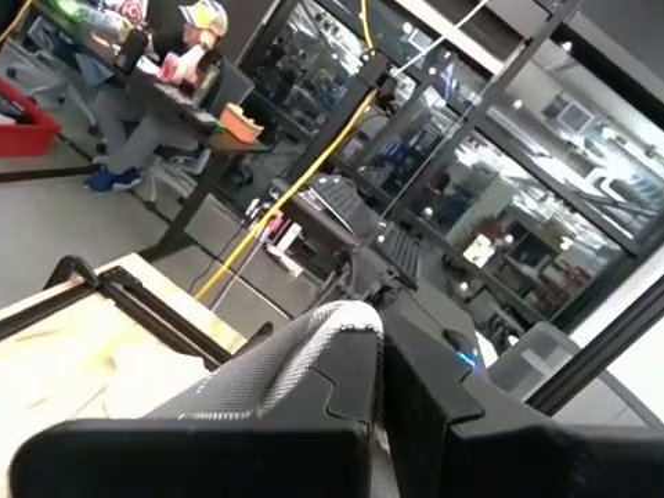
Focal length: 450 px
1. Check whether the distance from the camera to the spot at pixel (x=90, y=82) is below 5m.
yes
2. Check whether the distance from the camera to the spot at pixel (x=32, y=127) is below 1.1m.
no
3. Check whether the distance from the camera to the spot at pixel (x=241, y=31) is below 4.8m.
yes
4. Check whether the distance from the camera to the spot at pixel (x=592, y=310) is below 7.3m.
yes
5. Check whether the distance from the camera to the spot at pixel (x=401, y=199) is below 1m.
no
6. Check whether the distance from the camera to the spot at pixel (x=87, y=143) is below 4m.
yes
